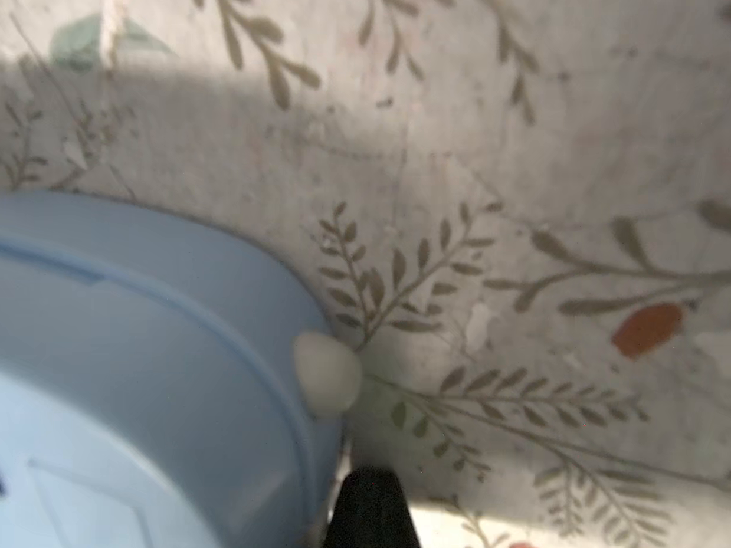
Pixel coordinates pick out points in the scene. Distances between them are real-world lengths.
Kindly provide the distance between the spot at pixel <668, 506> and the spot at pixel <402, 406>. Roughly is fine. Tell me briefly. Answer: Roughly 6 cm in a straight line.
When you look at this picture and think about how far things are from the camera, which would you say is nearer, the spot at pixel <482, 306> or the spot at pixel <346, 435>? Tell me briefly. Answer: The spot at pixel <482, 306> is the nearer one.
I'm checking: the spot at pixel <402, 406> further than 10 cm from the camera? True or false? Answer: false
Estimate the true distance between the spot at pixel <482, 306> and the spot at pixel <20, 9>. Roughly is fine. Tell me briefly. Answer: 9 cm
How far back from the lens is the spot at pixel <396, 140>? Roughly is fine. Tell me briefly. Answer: Roughly 6 cm from the viewpoint.
